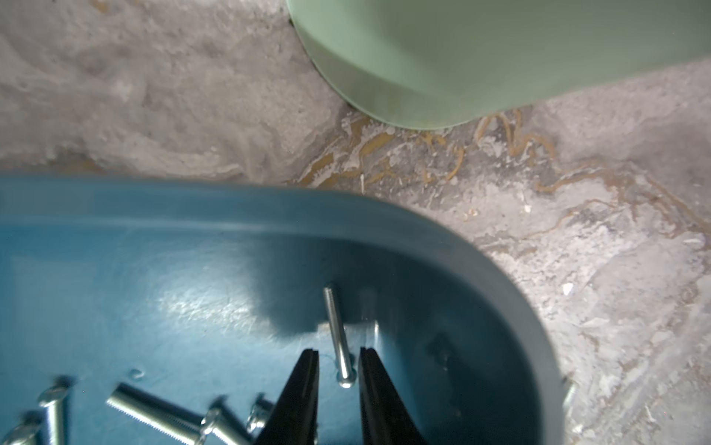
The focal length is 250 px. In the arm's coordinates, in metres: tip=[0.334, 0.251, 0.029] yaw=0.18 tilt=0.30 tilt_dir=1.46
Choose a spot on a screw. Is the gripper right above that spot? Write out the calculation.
Screw: pixel (50, 401)
Going straight down, the gripper lands at: (341, 348)
Offset right in the image ≈ -0.119 m
Offset up in the image ≈ -0.021 m
Image right, in the arm's axes = (cos(yaw), sin(yaw)) = (cos(0.18), sin(0.18)) = (0.984, 0.179)
Image up, in the arm's axes = (-sin(yaw), cos(yaw)) = (-0.179, 0.984)
Move = offset right × image right + offset up × image up = -0.119 × (0.984, 0.179) + (-0.021) × (-0.179, 0.984) = (-0.113, -0.042) m
Target = tip + move = (0.334, 0.251) + (-0.113, -0.042) = (0.221, 0.209) m
Length of the move = √((-0.113)² + (-0.042)²) = 0.121 m
Lined up (within 0.02 m)? 0.121 ≥ 0.02, so no
